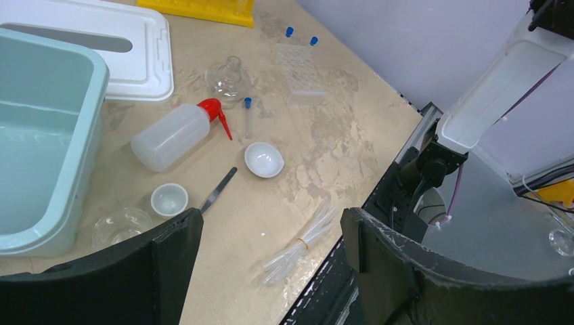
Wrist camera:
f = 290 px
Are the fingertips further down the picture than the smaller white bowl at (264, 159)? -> Yep.
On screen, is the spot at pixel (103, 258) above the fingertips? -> Nope.
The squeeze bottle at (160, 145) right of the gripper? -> nope
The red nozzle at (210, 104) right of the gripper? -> nope
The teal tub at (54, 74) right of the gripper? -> nope
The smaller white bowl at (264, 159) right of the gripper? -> nope
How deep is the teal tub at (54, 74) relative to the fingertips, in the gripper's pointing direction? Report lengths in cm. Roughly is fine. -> Only counting the approach direction, the teal tub at (54, 74) is forward of the fingertip plane by 21 cm.
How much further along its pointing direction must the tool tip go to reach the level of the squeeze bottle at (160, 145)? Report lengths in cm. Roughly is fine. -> Depth-wise, along the approach, the squeeze bottle at (160, 145) lies in front of the fingers by 20 cm.
